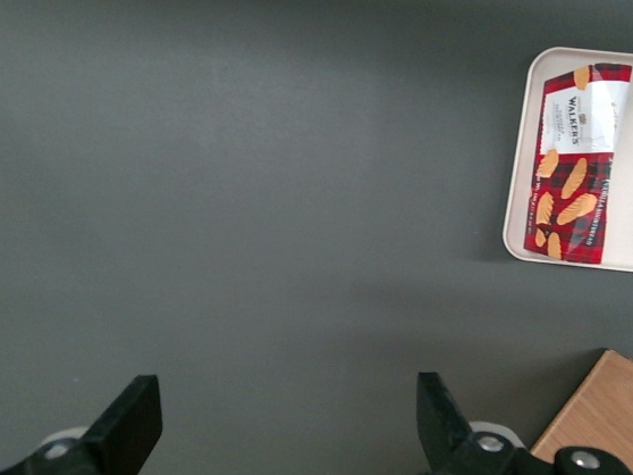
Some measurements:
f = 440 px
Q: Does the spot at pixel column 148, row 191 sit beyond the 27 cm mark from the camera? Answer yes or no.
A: yes
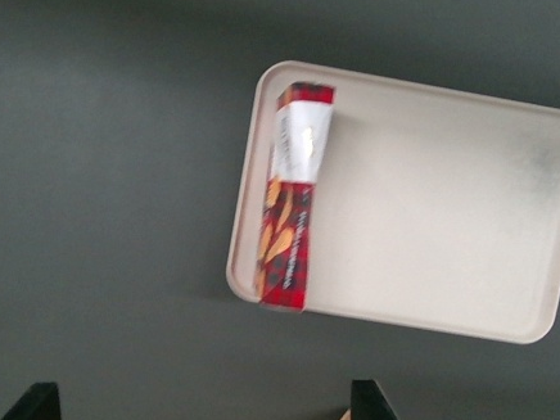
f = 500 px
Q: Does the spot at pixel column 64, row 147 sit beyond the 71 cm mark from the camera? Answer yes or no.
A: no
